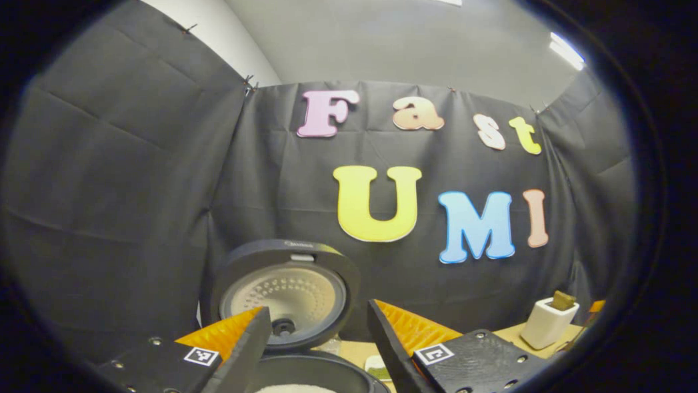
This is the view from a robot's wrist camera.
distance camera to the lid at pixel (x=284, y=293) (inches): 11.8
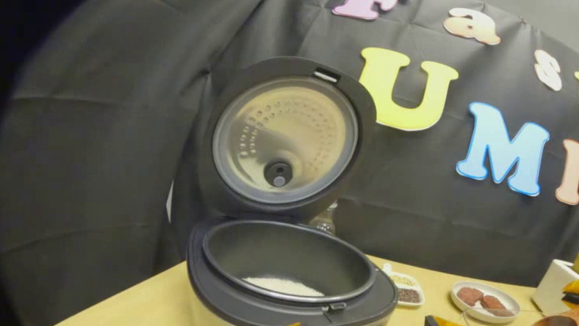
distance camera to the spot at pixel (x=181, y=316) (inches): 11.7
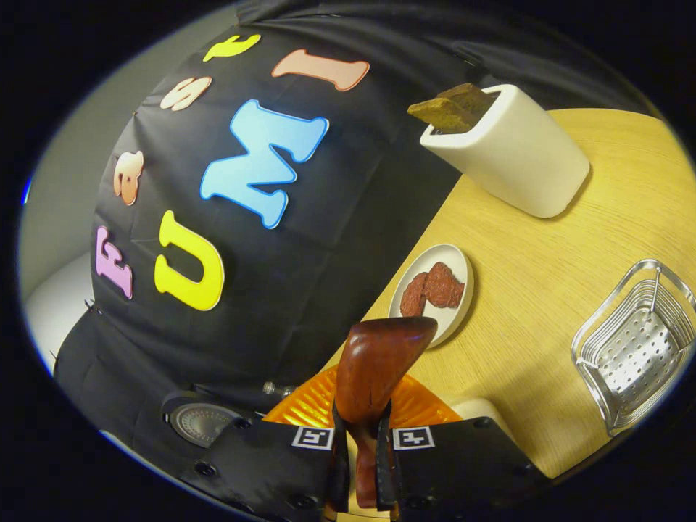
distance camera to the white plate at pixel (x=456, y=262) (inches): 13.7
